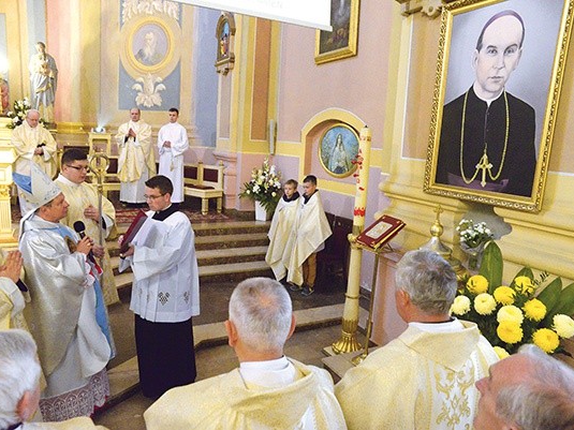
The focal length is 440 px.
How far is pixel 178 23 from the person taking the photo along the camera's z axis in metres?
11.1

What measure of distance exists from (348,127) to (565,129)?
168 inches

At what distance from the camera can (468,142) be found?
3426 mm

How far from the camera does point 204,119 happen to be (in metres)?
11.1

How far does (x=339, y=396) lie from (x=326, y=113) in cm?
610

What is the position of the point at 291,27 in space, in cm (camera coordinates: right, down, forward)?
(8, -346, 821)

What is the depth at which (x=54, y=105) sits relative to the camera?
401 inches

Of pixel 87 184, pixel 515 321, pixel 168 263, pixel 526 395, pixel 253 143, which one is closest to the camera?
pixel 526 395

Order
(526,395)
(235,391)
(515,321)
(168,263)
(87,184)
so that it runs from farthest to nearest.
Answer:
(87,184), (168,263), (515,321), (235,391), (526,395)

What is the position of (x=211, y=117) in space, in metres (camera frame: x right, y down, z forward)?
(-1.85, -2.40, 10.91)

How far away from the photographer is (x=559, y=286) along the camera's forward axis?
2683mm

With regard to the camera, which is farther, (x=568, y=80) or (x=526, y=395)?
(x=568, y=80)

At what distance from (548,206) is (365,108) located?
402cm

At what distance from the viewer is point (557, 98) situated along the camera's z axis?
9.31 feet

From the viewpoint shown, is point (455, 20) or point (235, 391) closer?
point (235, 391)

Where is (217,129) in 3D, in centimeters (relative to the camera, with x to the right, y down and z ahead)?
(-155, -191, 984)

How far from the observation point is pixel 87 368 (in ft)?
10.0

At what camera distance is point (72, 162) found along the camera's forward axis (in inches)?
144

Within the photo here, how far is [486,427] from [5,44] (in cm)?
1217

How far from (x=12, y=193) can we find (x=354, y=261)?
751 cm

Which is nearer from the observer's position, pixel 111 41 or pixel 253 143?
pixel 253 143

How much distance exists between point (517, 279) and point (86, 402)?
3.03 m

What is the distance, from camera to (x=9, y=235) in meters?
4.86
